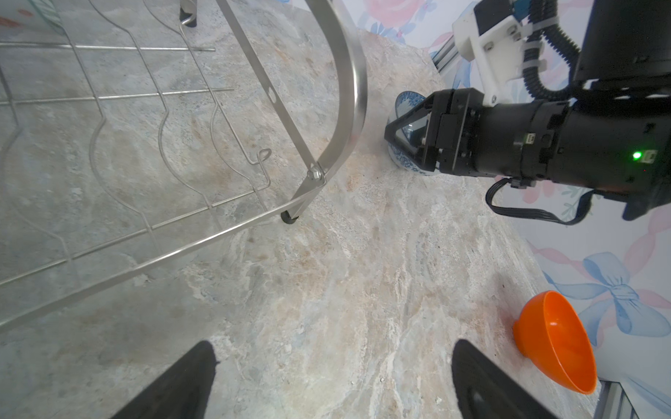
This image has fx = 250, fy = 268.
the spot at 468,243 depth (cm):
38.1
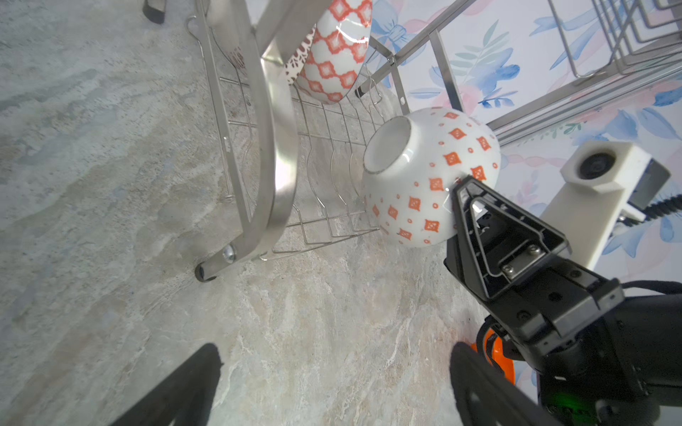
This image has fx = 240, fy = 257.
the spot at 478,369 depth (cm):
7.7
